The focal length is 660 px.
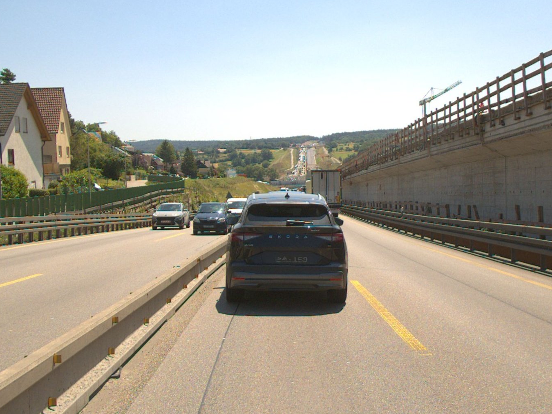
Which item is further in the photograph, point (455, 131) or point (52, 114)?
point (52, 114)

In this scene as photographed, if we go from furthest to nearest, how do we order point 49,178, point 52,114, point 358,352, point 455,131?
point 52,114 > point 49,178 > point 455,131 > point 358,352

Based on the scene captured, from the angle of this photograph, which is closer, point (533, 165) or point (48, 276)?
point (48, 276)

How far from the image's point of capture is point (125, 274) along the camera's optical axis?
549 inches

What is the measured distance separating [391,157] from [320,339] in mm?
44960

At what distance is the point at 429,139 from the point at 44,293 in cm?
2982

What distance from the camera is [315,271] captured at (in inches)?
349

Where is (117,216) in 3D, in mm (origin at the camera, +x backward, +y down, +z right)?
(-38081, 530, -9075)

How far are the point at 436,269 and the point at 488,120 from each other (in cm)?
1355

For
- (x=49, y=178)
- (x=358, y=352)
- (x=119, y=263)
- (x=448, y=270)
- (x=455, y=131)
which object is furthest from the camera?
(x=49, y=178)

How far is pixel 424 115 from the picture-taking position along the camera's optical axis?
3759 centimetres

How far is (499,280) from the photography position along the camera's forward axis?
42.2 feet

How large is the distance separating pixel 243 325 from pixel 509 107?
19.7 meters

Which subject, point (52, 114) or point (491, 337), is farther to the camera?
point (52, 114)

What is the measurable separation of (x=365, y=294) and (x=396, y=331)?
3174 millimetres

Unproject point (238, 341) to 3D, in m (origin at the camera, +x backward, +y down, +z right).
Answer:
(-7.24, 1.40, -0.42)

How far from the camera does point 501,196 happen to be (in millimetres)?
28917

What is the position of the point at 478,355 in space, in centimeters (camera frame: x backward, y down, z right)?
(-659, 142, 203)

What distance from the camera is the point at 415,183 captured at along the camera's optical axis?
155 feet

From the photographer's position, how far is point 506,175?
2810cm

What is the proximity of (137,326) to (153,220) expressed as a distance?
4101cm

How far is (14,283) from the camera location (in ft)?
40.4

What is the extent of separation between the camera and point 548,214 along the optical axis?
24.0 m
